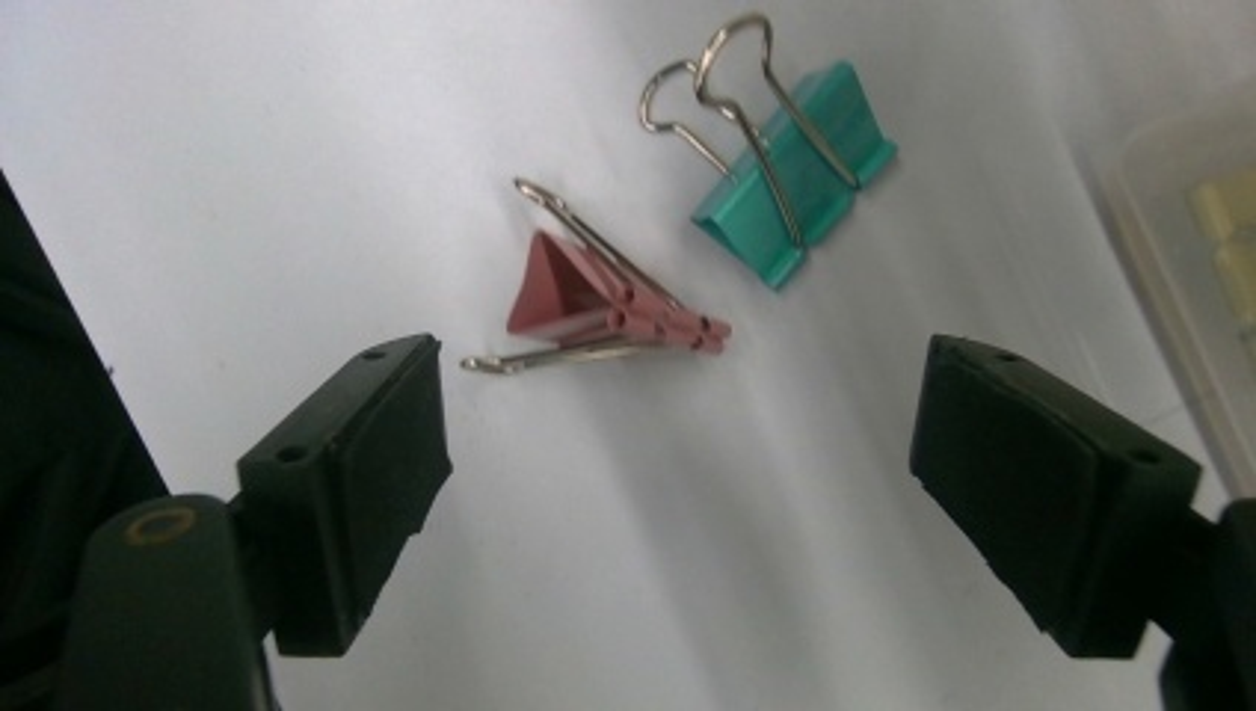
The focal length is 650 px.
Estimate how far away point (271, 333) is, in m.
0.161
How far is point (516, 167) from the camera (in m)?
0.155
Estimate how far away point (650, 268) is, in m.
0.154
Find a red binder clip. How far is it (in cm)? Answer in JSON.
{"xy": [593, 306], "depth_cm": 11.0}
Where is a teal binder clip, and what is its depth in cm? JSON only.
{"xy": [768, 214], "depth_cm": 13.6}
